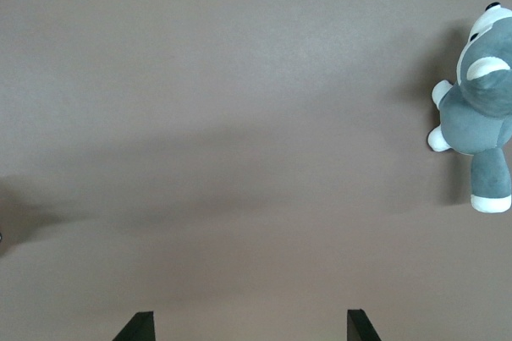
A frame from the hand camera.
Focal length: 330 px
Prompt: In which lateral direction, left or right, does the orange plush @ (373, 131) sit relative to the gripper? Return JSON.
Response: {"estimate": null}

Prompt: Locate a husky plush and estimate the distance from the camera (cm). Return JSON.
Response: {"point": [487, 94], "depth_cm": 39}

